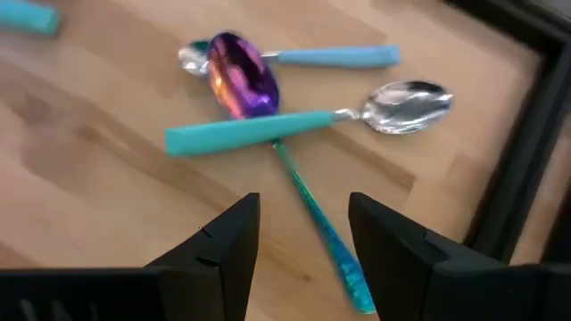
Prompt: From the camera's point of view, is pixel (536, 49) or pixel (202, 53) farther away?
Response: pixel (536, 49)

Prompt: Range to the black frame rail at (526, 152) in cm?
Response: 20.2 cm

Prompt: Taking depth into account, what's the distance between the black frame rail at (526, 152) and pixel (20, 182) in cm?
Response: 34.6 cm

Prompt: Which is farther from the spot the photo was taken from, pixel (237, 260) or pixel (364, 291)?
Response: pixel (364, 291)

Prompt: Pixel (364, 291) and pixel (257, 169): distance in cm?
Response: 10.9 cm

